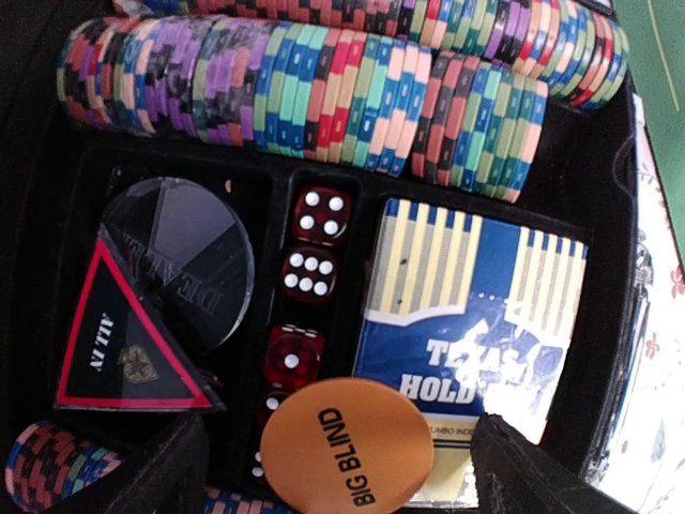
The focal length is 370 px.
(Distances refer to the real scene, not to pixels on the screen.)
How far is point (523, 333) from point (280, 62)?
97mm

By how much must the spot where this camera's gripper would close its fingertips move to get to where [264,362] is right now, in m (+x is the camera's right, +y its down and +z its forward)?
(-0.022, -0.020, 0.007)

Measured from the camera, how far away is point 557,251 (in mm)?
93

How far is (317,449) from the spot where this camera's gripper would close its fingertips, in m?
0.008

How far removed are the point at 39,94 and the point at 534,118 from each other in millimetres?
149

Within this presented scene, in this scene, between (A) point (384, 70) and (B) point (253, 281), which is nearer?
(A) point (384, 70)

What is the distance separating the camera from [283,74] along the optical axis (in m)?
0.080

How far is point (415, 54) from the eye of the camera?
0.081 m

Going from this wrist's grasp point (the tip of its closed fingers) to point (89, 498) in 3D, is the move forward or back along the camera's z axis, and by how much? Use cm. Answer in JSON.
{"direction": "back", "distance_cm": 4.6}

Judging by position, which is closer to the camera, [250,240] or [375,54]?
[375,54]

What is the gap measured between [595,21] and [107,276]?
17.6cm

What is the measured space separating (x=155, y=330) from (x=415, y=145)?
8.8 centimetres

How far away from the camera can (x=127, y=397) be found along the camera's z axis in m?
0.093

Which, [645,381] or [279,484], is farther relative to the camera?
[645,381]

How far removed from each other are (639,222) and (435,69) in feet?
0.407

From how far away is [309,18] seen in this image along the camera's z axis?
95 mm

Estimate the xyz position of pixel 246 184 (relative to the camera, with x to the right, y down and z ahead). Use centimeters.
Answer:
(-2.9, -2.1, 10.9)

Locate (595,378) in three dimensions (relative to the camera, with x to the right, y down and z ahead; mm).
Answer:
(78, 38, 88)

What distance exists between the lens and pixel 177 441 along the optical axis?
7.6 cm

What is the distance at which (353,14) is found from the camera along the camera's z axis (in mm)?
92

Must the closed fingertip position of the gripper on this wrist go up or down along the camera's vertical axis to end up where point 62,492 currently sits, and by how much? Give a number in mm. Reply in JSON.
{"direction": "down", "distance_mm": 22}

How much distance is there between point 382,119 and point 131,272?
0.281 feet

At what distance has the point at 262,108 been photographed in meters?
0.084

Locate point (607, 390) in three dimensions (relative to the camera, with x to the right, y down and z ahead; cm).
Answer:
(8.0, 4.1, 8.3)

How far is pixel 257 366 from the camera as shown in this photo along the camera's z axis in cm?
10.1
